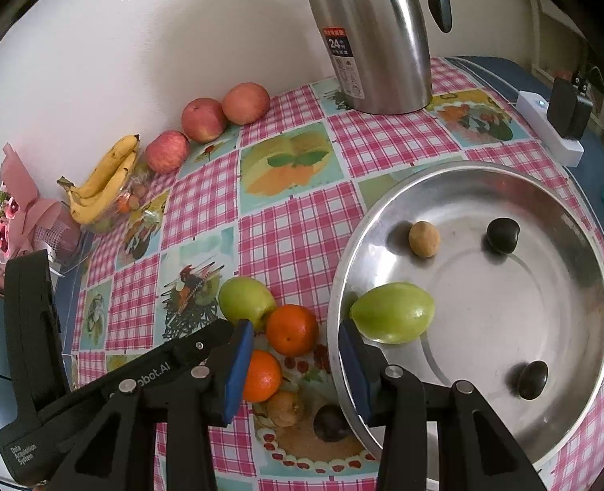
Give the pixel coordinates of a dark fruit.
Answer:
[329, 422]

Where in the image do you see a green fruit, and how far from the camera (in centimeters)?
[245, 300], 17.0 centimeters

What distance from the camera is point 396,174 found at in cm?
21.4

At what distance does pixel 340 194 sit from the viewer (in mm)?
227

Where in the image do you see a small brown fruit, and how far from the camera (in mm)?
[424,238], 160 mm

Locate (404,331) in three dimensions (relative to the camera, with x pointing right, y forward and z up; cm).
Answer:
(6.1, 12.9, -4.9)

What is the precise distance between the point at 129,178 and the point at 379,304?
42.1cm

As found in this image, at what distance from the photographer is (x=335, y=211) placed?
0.22m

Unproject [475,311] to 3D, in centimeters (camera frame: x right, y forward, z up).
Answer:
(12.6, 14.1, -4.5)

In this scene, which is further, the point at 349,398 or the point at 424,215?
the point at 424,215

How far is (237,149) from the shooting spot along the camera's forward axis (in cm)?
31.9

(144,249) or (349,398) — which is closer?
(349,398)

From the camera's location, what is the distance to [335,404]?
146 mm

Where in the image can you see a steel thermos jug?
(375, 47)

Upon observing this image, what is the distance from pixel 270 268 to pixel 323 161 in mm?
127

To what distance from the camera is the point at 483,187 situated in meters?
0.16

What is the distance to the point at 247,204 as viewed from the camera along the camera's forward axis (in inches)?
10.29

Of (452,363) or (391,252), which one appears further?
(391,252)

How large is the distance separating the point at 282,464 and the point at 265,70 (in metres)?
0.50

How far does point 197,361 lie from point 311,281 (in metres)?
0.11

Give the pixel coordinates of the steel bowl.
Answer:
(576, 388)

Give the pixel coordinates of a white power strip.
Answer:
[548, 129]

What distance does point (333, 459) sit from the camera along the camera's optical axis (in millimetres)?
125
